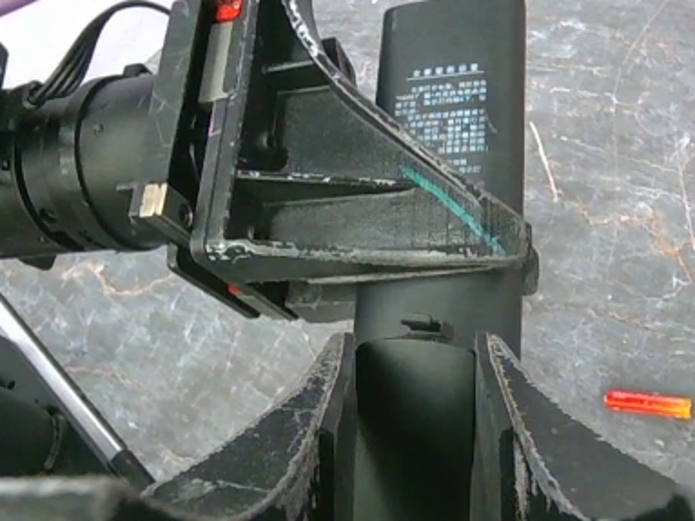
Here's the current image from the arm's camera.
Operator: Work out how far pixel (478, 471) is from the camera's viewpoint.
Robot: About 13.9 centimetres
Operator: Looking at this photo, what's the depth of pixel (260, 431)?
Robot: About 9.8 centimetres
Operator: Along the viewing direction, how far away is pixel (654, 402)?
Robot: About 34.9 centimetres
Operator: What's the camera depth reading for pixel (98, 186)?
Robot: About 22.7 centimetres
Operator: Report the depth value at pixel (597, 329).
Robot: About 38.8 centimetres
